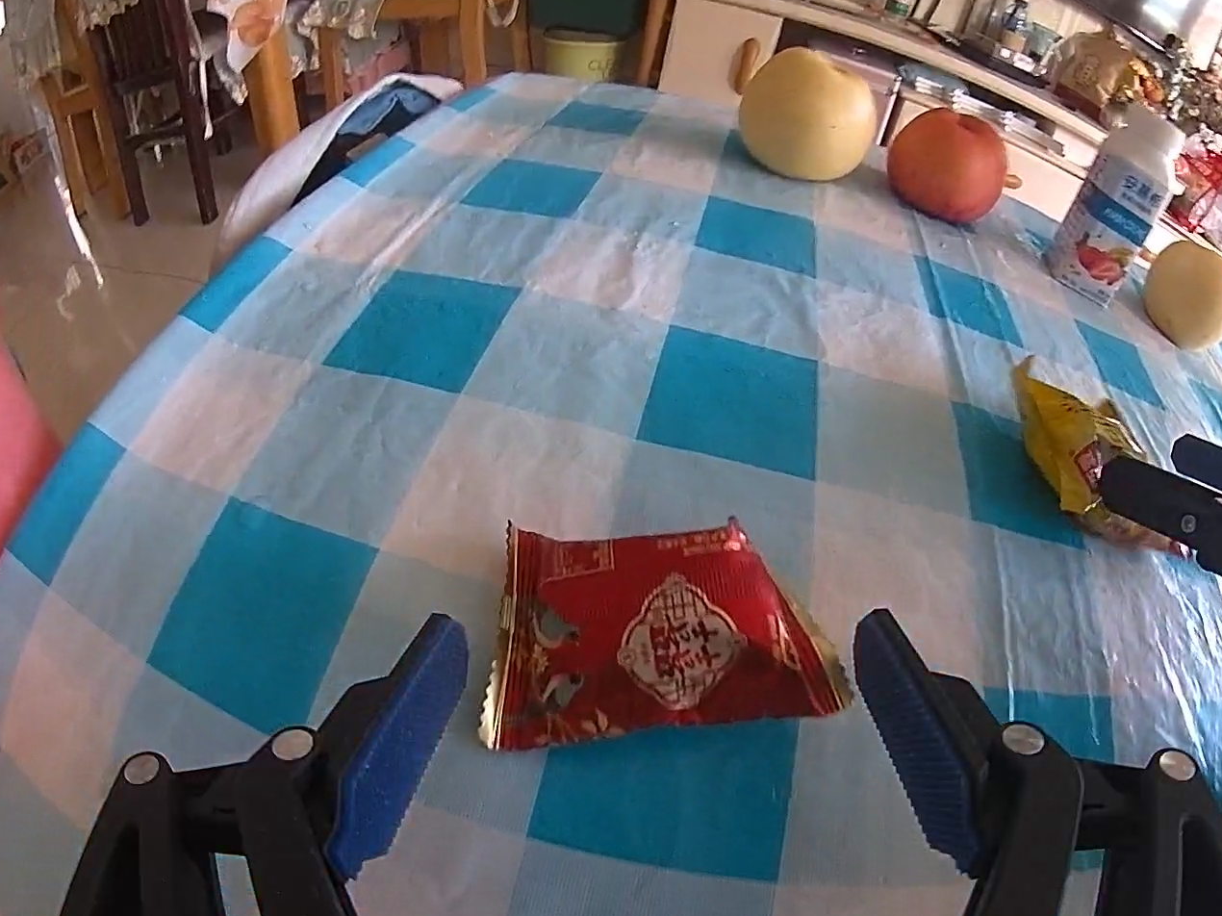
[INFO] the red wrapper breadth: 40 millimetres
[INFO] the red wrapper maximum length: 70 millimetres
